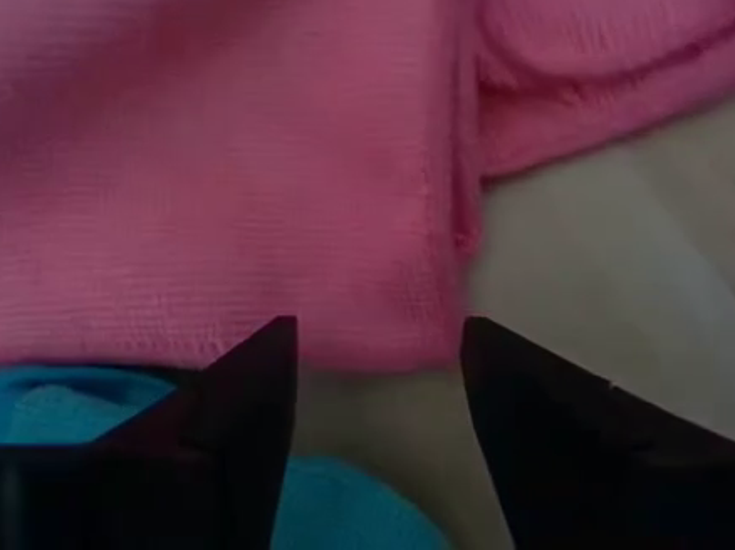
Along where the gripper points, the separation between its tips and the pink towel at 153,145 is 2.0cm.
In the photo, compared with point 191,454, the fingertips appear higher.
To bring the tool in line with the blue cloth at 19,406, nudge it left.
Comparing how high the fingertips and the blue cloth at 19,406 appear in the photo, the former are higher.
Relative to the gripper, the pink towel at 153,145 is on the left.
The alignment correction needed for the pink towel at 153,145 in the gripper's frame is 5.0cm left and 3.7cm up.
